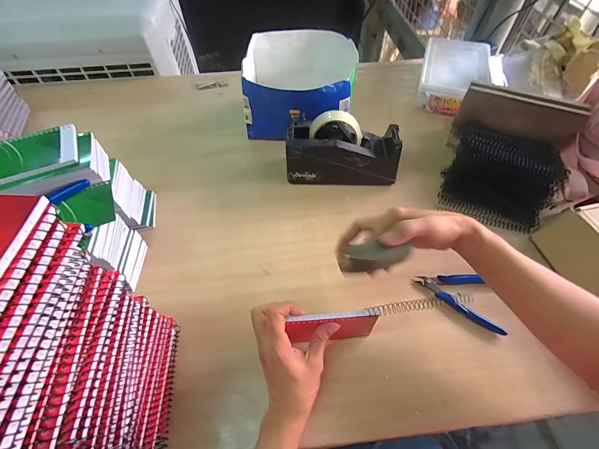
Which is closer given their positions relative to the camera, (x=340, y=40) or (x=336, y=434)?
(x=336, y=434)

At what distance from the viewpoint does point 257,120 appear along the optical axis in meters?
0.63

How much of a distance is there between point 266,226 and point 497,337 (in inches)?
15.33

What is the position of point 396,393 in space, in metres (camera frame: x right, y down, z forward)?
(0.123, 0.215, 0.383)

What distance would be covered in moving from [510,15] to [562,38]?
9.01 inches

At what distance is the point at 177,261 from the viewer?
1.622 feet

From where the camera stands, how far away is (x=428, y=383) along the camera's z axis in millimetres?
388

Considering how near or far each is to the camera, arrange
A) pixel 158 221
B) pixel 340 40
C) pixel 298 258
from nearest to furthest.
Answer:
pixel 298 258 < pixel 158 221 < pixel 340 40

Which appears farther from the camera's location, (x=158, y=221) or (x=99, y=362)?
(x=158, y=221)

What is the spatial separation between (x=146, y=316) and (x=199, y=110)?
57.7 cm

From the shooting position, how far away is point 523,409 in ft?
1.23

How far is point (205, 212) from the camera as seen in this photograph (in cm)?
57.5

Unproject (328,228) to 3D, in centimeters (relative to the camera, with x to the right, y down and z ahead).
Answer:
(5.1, 0.7, 53.3)

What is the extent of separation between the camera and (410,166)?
0.62 metres

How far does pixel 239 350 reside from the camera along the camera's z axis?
0.42 meters

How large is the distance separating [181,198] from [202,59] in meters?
2.38

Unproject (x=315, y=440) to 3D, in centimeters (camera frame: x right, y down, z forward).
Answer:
(1.8, 24.7, 34.4)

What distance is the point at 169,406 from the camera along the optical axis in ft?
1.20

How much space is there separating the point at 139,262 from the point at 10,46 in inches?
28.97

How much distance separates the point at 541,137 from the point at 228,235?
2.073ft

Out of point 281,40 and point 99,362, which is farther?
point 281,40

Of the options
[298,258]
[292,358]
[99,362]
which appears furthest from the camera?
[298,258]

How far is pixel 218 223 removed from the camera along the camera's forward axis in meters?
0.55
